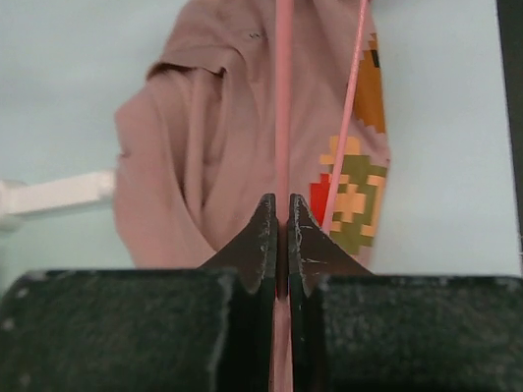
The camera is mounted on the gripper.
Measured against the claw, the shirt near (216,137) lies left.
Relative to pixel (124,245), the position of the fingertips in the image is higher.
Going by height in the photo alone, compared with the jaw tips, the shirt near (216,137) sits higher.
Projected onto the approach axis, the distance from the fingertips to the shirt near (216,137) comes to 109 millimeters.
